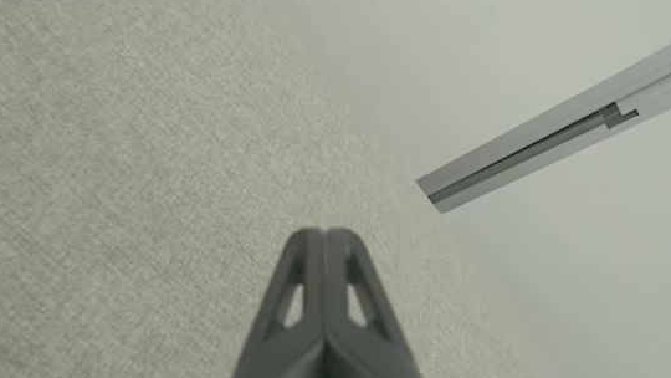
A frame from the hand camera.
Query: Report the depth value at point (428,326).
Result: Maybe 33.2 cm.
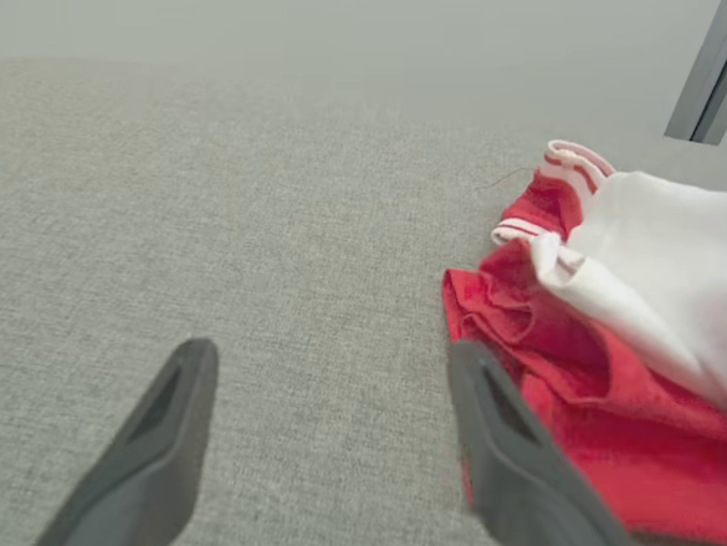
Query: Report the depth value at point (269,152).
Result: Maybe 31.9 cm.
